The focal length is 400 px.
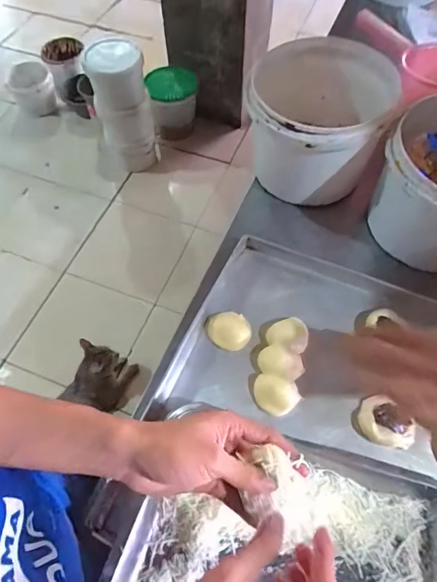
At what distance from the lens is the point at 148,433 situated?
1.061 feet

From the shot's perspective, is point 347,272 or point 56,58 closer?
point 347,272

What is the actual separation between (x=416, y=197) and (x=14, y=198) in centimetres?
185.7

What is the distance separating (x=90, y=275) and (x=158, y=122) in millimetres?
863

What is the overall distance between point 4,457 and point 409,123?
638mm

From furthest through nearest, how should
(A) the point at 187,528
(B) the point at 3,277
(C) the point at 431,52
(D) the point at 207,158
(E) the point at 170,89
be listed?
(D) the point at 207,158 → (E) the point at 170,89 → (B) the point at 3,277 → (C) the point at 431,52 → (A) the point at 187,528

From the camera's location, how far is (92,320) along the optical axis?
5.112 feet

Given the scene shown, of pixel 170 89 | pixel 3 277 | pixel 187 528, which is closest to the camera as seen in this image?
pixel 187 528

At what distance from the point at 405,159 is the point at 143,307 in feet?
3.984

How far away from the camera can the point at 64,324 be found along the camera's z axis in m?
1.541

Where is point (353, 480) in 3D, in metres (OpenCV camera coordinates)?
(0.159, 0.224, 0.478)

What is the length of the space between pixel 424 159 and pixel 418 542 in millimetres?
485

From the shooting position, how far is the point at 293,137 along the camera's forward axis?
57.2 centimetres

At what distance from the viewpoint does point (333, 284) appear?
2.069 ft

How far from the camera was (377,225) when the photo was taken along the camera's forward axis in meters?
0.652

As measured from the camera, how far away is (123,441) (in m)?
0.316

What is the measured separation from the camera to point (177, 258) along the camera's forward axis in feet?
5.806

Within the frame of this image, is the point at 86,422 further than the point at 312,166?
No

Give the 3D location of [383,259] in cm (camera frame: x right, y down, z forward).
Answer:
(28.3, -5.3, 69.3)

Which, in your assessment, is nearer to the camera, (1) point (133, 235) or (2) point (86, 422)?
(2) point (86, 422)

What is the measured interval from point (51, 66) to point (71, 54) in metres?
0.124

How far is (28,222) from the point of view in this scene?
1.794m

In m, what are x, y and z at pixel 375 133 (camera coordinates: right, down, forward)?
(0.229, -0.229, 0.590)
